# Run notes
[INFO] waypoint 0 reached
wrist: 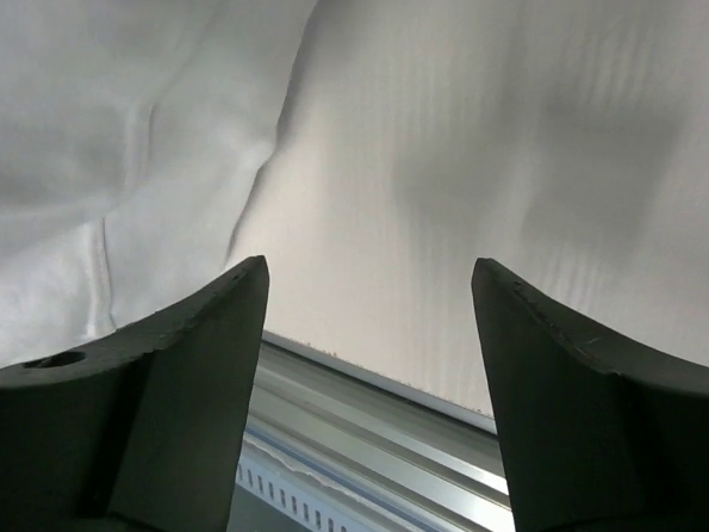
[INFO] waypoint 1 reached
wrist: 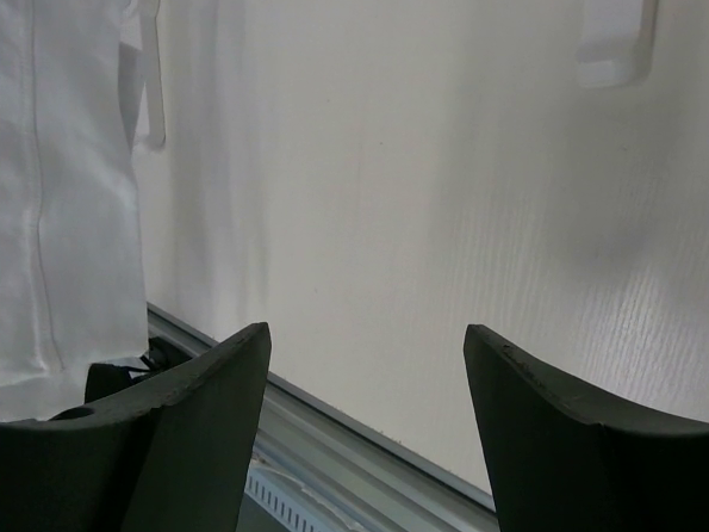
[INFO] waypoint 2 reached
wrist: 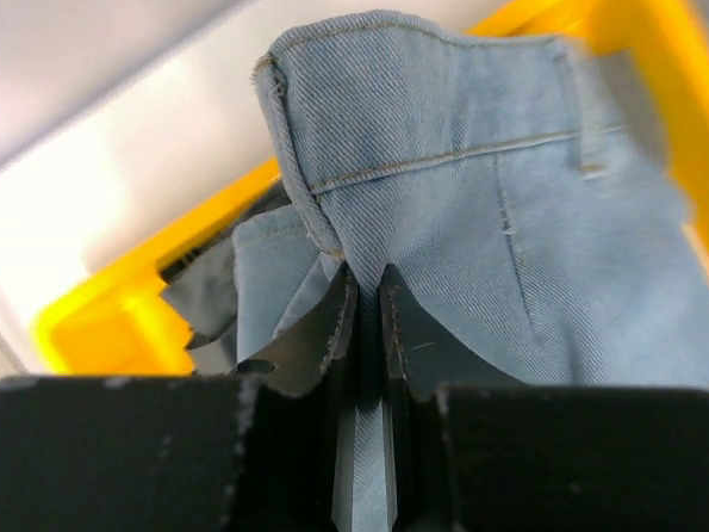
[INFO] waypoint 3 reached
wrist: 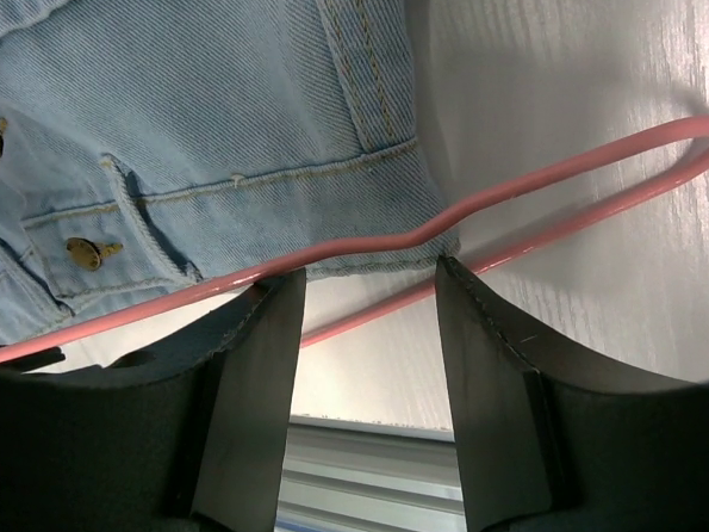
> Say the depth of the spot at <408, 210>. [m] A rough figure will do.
0.16 meters
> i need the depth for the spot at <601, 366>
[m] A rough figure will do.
0.08 meters
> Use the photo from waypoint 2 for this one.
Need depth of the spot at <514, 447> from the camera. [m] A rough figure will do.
0.03 meters
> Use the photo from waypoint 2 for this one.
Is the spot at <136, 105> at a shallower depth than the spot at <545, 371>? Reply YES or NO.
NO
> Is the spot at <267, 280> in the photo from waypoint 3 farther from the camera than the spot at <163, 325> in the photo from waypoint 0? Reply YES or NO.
YES
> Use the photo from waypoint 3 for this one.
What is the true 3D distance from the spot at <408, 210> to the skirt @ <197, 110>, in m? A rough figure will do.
0.08 meters
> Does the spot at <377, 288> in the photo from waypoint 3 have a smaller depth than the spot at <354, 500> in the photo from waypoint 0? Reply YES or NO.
YES
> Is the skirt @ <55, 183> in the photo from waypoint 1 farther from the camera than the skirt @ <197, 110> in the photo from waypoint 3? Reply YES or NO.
YES
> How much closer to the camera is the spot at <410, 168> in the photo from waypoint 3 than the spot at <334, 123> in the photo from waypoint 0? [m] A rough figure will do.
0.05 meters
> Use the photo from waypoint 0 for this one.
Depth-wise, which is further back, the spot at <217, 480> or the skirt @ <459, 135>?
the skirt @ <459, 135>
